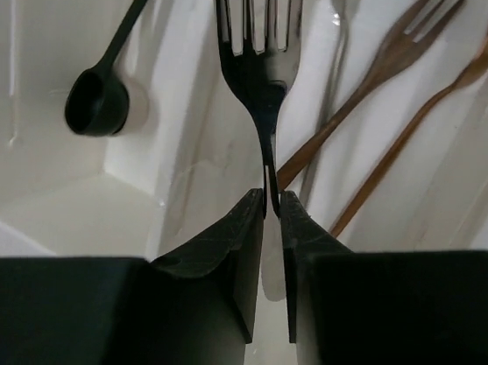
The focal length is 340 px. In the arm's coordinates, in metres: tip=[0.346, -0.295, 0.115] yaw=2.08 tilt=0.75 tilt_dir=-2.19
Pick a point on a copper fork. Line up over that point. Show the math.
Copper fork: at (485, 56)
Where the gripper would land: (325, 155)
Gap right in the image ≈ 0.090 m
Gap up in the image ≈ 0.063 m
Image right, in the arm's axes = (cos(yaw), sin(yaw)) = (cos(2.08), sin(2.08)) = (-0.487, 0.873)
Image up, in the arm's axes = (-sin(yaw), cos(yaw)) = (-0.873, -0.487)
Move = gap right × image right + gap up × image up = 0.090 × (-0.487, 0.873) + 0.063 × (-0.873, -0.487) = (-0.099, 0.048) m
Target = tip + move = (0.346, -0.295) + (-0.099, 0.048) = (0.247, -0.247) m
Distance to move = √((-0.099)² + 0.048²) = 0.110 m
Lined up already (within 0.02 m)? 0.110 ≥ 0.02, so no
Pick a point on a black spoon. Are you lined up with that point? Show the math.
Black spoon: at (98, 102)
Where the gripper would land: (325, 155)
Gap right in the image ≈ -0.151 m
Gap up in the image ≈ 0.036 m
Image right, in the arm's axes = (cos(yaw), sin(yaw)) = (cos(2.08), sin(2.08)) = (-0.487, 0.873)
Image up, in the arm's axes = (-sin(yaw), cos(yaw)) = (-0.873, -0.487)
Move = gap right × image right + gap up × image up = -0.151 × (-0.487, 0.873) + 0.036 × (-0.873, -0.487) = (0.042, -0.149) m
Target = tip + move = (0.346, -0.295) + (0.042, -0.149) = (0.388, -0.444) m
Distance to move = √(0.042² + (-0.149)²) = 0.155 m
Lined up (within 0.02 m)? 0.155 ≥ 0.02, so no
